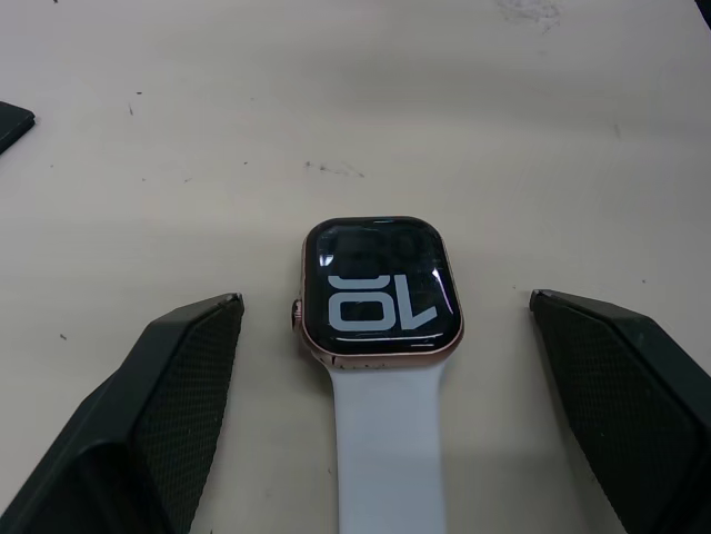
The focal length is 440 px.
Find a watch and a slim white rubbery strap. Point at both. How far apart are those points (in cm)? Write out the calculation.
Watch: at (376, 314), depth ≈ 9.1 cm
Slim white rubbery strap: at (391, 494), depth ≈ 8.0 cm
Difference in the image plane ≈ 3.2 cm
Depth difference = 9.1 - 8.0 = 1.1 cm
Straight-line distance = sqrt(difference in the image plane^2 + depth difference^2) = sqrt(3.2^2 + 1.1^2) = 3.4 cm
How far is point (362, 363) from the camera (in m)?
0.086
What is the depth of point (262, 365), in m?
0.101
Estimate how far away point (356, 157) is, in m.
0.139
